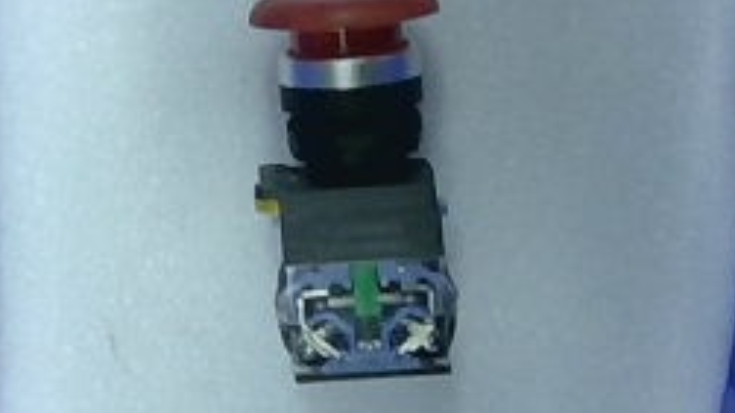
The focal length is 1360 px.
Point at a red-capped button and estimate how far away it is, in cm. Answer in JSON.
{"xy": [338, 19], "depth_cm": 26.2}
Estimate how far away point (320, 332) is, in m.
0.28
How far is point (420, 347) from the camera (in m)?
0.28
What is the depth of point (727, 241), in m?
0.30
